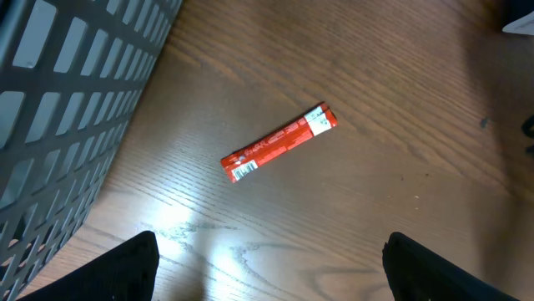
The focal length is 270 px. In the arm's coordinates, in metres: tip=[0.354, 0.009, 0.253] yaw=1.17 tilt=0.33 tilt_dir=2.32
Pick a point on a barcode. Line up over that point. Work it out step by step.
Barcode: pixel (249, 166)
Where the gripper would land: (239, 144)
Gap right in the image ≈ 0.012 m
Gap up in the image ≈ -0.029 m
Image right, in the arm's axes = (cos(yaw), sin(yaw)) = (cos(1.17), sin(1.17)) = (0.390, 0.921)
Image up, in the arm's axes = (-sin(yaw), cos(yaw)) = (-0.921, 0.390)
Move = gap right · image right + gap up · image up = 0.012 · (0.390, 0.921) + (-0.029) · (-0.921, 0.390) = (0.031, 0.000) m
New position = tip + move = (0.354, 0.009) + (0.031, 0.000) = (0.385, 0.009) m
Length of the move = √(0.031² + 0.000²) = 0.031 m
Lined up to begin with (within 0.02 m)? 0.031 ≥ 0.02, so no
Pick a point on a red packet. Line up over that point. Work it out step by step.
Red packet: pixel (318, 120)
Where the gripper would land: (239, 144)
Gap right in the image ≈ 0.102 m
Gap up in the image ≈ 0.032 m
Image right, in the arm's axes = (cos(yaw), sin(yaw)) = (cos(1.17), sin(1.17)) = (0.390, 0.921)
Image up, in the arm's axes = (-sin(yaw), cos(yaw)) = (-0.921, 0.390)
Move = gap right · image right + gap up · image up = 0.102 · (0.390, 0.921) + 0.032 · (-0.921, 0.390) = (0.010, 0.106) m
New position = tip + move = (0.354, 0.009) + (0.010, 0.106) = (0.364, 0.115) m
Length of the move = √(0.010² + 0.106²) = 0.106 m
Lined up to begin with (within 0.02 m)? 0.106 ≥ 0.02, so no
